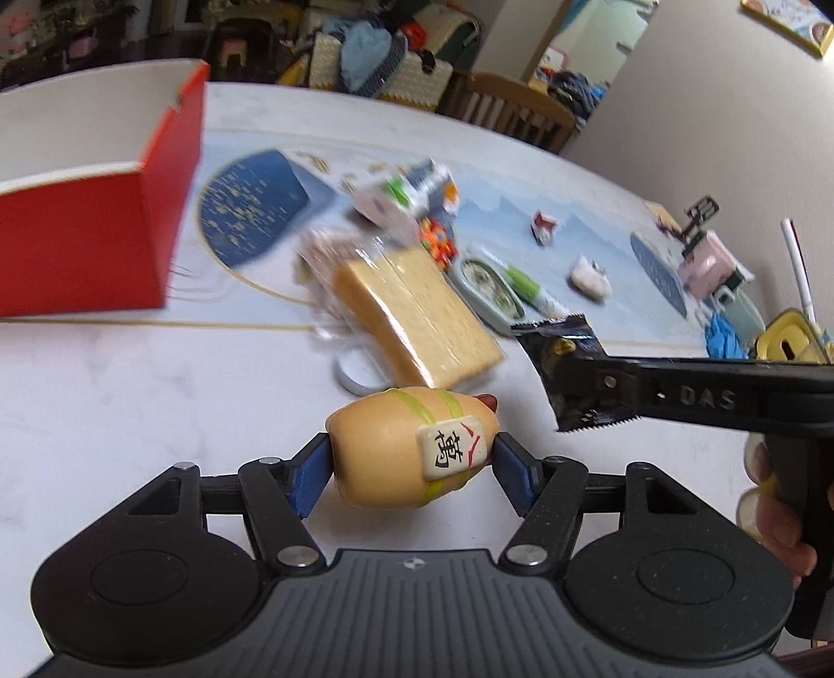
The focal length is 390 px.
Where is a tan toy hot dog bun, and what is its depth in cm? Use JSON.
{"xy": [402, 449], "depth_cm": 13.0}
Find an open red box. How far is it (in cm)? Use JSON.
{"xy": [94, 230], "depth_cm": 15.4}
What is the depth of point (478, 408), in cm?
14.9
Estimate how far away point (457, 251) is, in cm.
36.1
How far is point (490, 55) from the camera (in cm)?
165.8
